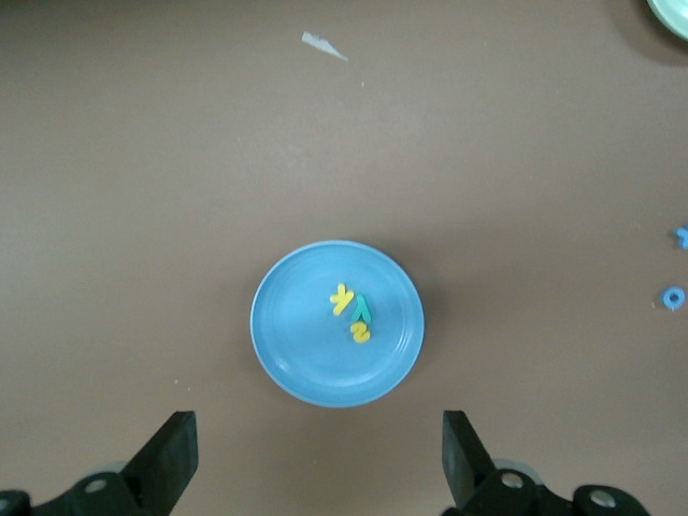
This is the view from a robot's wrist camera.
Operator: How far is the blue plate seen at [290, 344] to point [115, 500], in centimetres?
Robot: 40.0cm
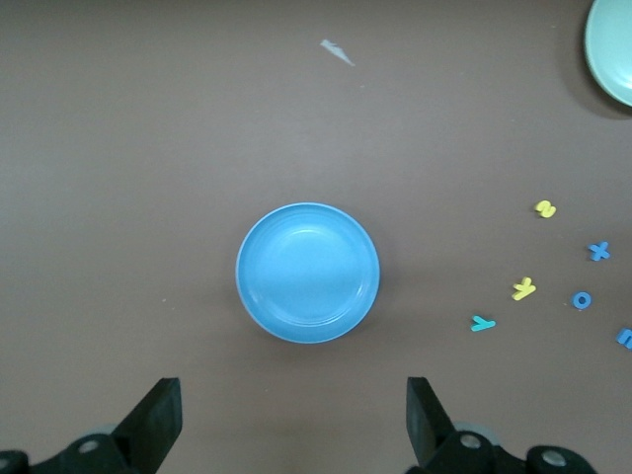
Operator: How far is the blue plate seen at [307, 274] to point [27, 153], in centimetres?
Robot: 43.5cm
